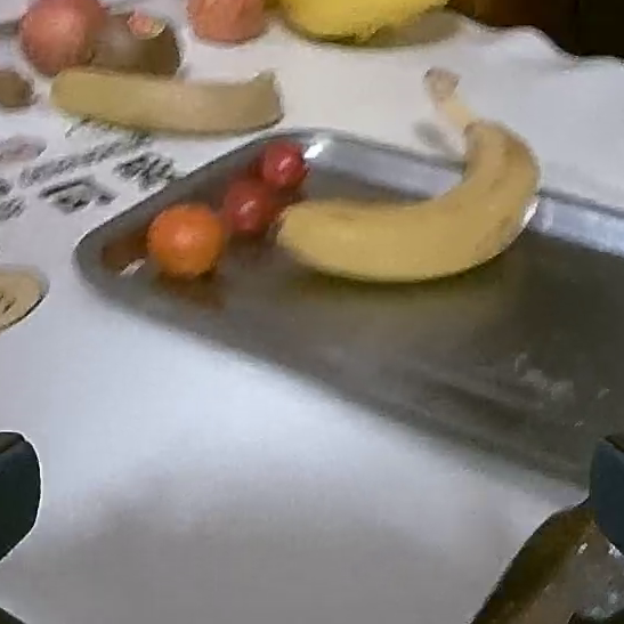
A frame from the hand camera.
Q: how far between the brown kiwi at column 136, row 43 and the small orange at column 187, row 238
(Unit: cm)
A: 21.8 cm
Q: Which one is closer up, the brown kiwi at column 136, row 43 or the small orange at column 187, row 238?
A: the small orange
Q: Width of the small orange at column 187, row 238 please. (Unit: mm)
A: 34 mm
